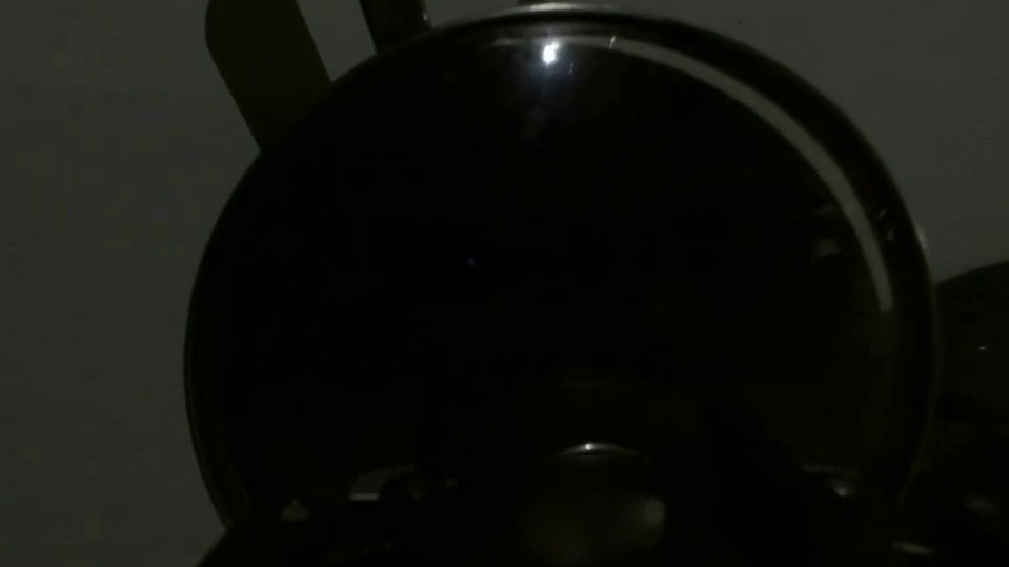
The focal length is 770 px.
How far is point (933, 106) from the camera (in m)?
0.29
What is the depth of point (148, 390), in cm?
33.5
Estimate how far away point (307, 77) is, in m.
0.29
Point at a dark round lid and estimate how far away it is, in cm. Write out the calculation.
Pixel: (570, 210)
Endpoints: (199, 270), (917, 239)
Apparent size = √((917 − 199)² + (270 − 239)²) = 719 px
Physical size ≈ 17.7 cm
Depth = focal length × physical size / apparent size = 770 × 17.7 / 719 = 19.0 cm
